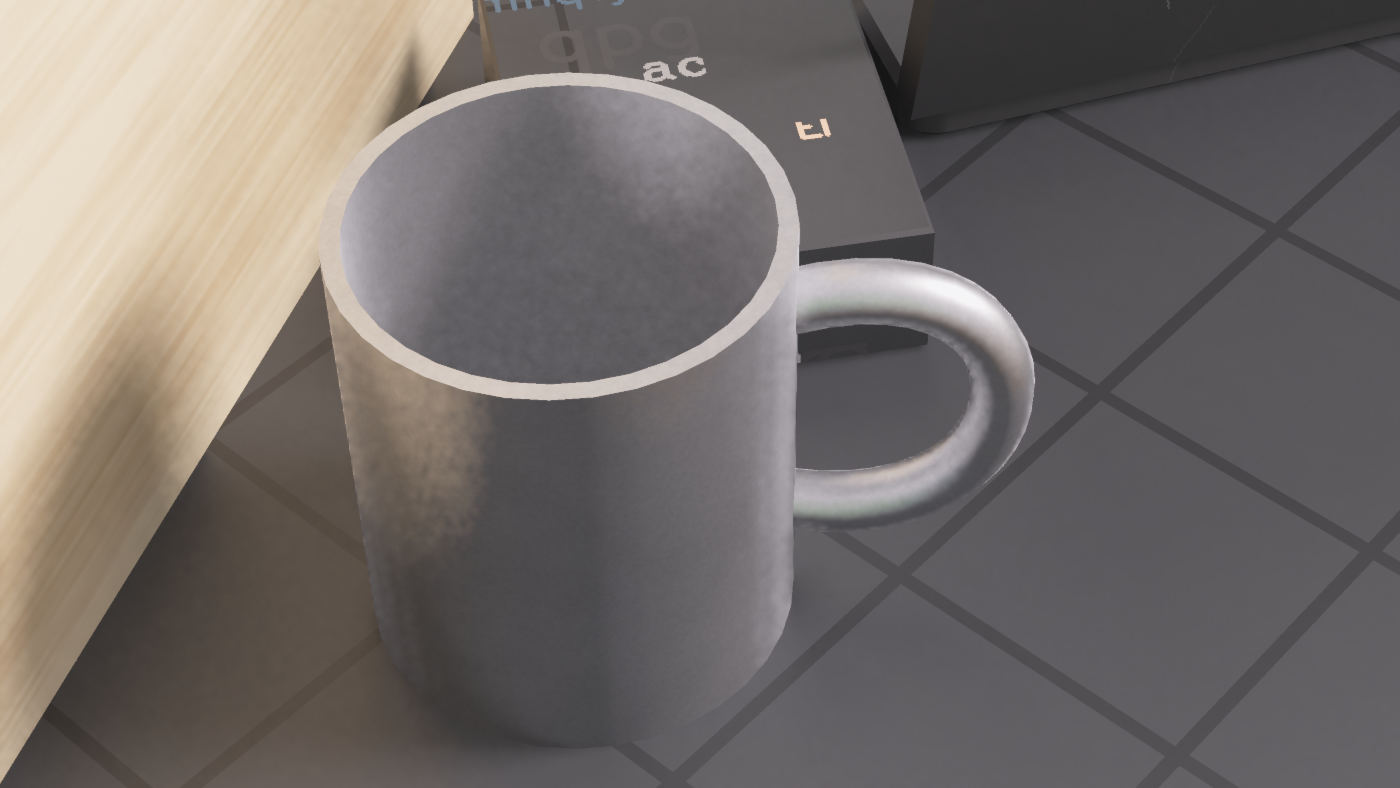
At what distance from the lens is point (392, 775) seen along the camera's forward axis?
428 millimetres

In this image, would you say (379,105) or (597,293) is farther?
(379,105)

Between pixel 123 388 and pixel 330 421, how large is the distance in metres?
0.050

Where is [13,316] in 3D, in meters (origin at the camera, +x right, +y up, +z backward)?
(-0.100, 0.011, -0.398)

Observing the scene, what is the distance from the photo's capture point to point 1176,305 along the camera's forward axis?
498 mm

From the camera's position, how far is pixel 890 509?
0.435m

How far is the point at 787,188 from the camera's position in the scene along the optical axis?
15.86 inches

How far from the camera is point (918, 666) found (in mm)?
441

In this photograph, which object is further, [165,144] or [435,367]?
[165,144]

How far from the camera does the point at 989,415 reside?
42.0 cm

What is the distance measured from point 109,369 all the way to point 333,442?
5.5 cm

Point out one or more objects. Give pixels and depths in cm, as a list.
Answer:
- mug (623, 486): 38.8 cm

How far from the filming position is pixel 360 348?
0.385m

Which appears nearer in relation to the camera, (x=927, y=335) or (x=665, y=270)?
(x=665, y=270)

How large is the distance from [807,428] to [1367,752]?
0.111m

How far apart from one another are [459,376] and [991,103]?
183 mm

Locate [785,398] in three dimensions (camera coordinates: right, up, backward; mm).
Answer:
(13, -1, -407)

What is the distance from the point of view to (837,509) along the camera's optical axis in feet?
1.431
